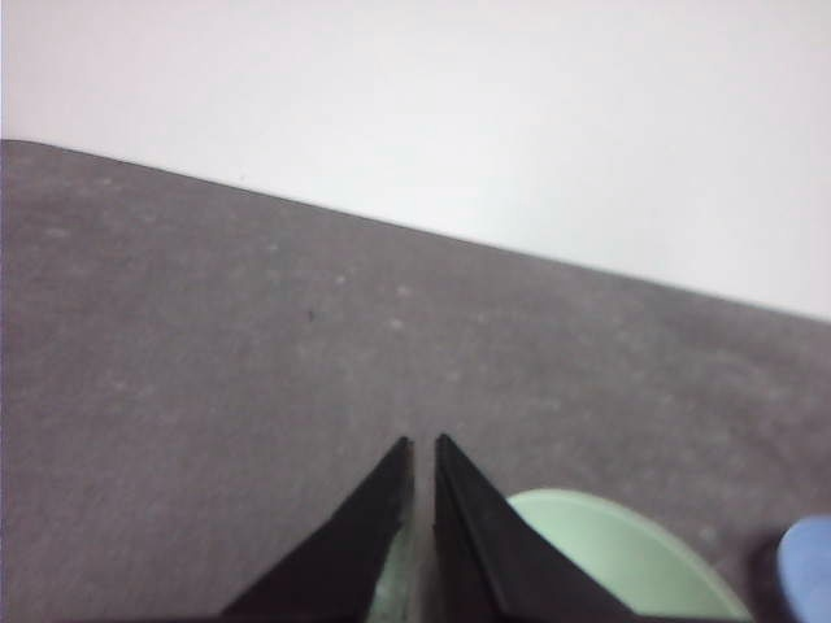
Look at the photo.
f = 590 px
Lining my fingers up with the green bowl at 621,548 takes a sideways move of 0.10 m right.
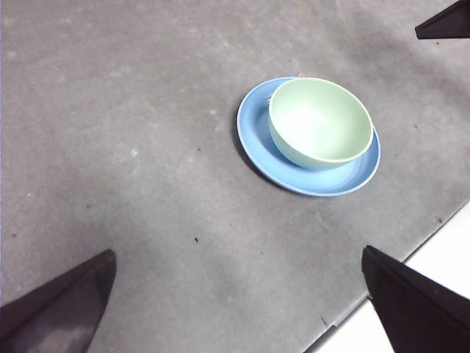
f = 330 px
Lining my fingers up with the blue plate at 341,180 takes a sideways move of 0.13 m right.
